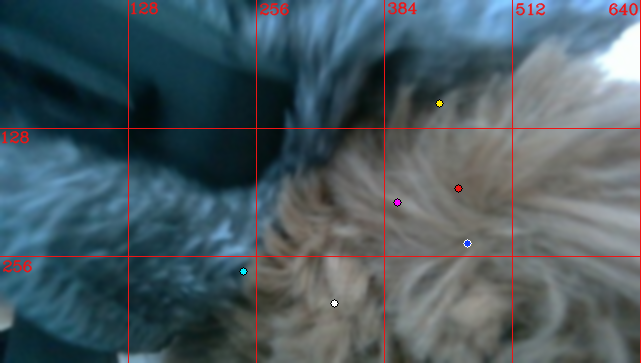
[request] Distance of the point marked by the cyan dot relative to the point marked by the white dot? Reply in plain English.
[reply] ~0.02 m
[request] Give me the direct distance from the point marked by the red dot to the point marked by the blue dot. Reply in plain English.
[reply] Approximately 0.01 m.
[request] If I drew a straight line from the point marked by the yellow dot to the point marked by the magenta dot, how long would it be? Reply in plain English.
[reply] Straight line: 0.02 m.
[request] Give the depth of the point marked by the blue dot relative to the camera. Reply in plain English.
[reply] 0.06 m.
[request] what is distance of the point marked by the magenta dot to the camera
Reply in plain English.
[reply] Approximately 0.06 m.
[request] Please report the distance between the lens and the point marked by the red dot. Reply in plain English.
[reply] Around 0.06 m.
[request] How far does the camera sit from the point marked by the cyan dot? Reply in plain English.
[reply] The camera is 0.07 m from the point marked by the cyan dot.
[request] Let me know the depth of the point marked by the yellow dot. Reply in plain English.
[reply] Estimated at 0.06 m.
